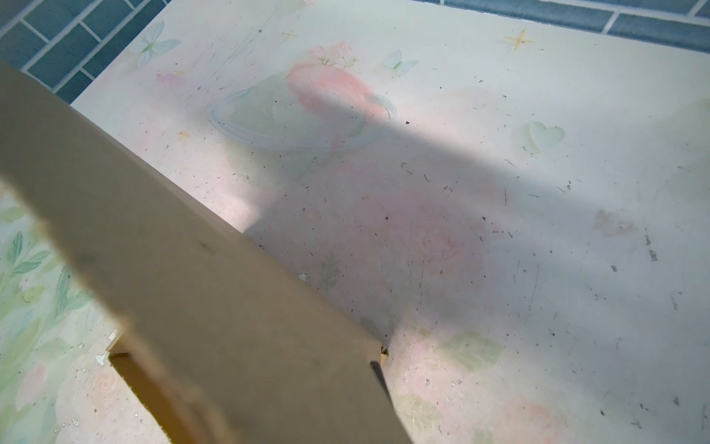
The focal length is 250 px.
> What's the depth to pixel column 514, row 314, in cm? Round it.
22cm.
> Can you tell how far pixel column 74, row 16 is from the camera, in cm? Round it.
46cm.
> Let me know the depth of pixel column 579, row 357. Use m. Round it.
0.20m.
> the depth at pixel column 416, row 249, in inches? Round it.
10in.
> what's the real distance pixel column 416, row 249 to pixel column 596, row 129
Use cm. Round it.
22cm.
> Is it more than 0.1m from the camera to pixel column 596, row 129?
Yes.
